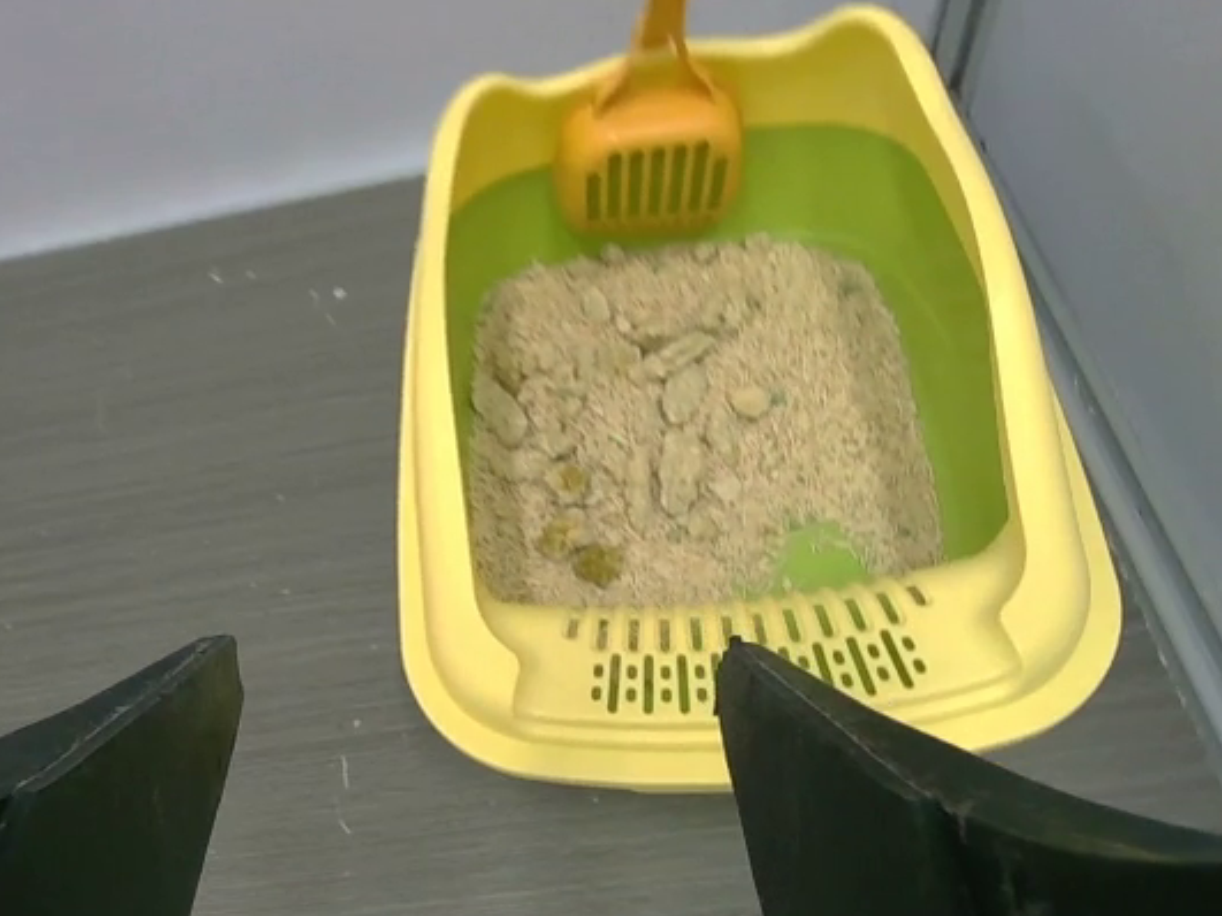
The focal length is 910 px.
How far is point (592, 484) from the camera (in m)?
0.47
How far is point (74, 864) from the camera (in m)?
0.09
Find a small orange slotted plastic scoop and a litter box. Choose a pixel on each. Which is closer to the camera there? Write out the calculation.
Small orange slotted plastic scoop: pixel (647, 162), depth ≈ 45.9 cm
Litter box: pixel (986, 645), depth ≈ 31.7 cm
Depths: 31.7 < 45.9
Closer: litter box
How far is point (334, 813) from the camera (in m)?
0.43
